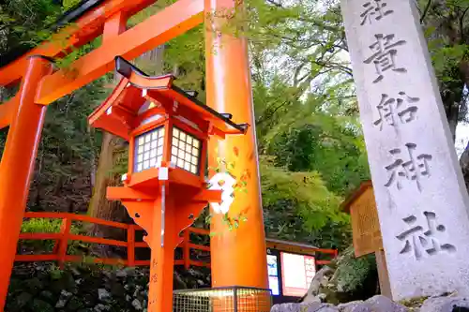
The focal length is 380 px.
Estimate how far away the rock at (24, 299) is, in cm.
663.9
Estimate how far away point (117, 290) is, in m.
7.867
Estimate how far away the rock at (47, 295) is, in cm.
696.5
